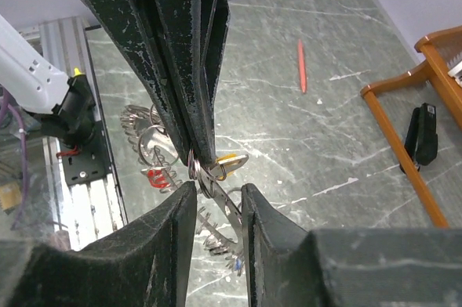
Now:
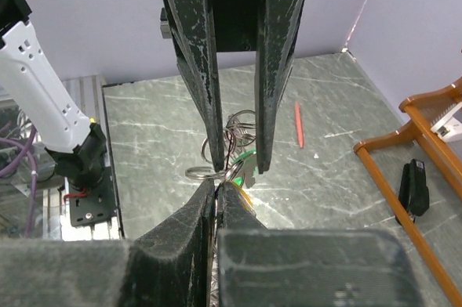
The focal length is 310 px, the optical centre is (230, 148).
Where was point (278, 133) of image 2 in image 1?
[280, 77]
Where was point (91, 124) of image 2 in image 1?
[69, 80]
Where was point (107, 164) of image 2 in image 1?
[98, 118]
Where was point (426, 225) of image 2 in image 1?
[431, 173]
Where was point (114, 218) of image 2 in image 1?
[109, 175]
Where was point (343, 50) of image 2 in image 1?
out of view
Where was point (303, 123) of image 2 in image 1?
[306, 64]
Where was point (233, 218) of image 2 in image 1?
on the gripper
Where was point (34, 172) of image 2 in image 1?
[21, 130]
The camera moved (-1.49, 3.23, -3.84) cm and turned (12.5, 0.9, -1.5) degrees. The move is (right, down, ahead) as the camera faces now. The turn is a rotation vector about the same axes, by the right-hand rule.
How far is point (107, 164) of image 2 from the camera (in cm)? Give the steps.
In image 1: (98, 118)
Lens distortion: small
With the camera's turn undone = (98, 118) rotated by (-12.5, -0.9, 1.5) degrees = (92, 182)
Disparity in y = 182 - 164 = 18 px
Pixels from centre = 182 - 148 = 34 px
Depth = (focal length * move down - pixels from centre * move ahead) / disparity = (310 * 3.23 - 34 * (-3.84)) / 18 = (1001.3 - (-130.56)) / 18 = 1131.86 / 18 = 62.9 cm
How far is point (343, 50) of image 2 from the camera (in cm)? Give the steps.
In image 1: out of view, so can't triangulate
Depth by eye ≈ 98.5 cm
